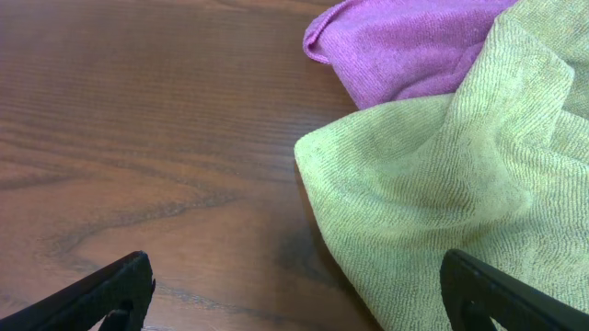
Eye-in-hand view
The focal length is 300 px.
What distance lies between the purple cloth at 399,46 and the tips of the gripper? Measure in cm. Just the number.
18.8
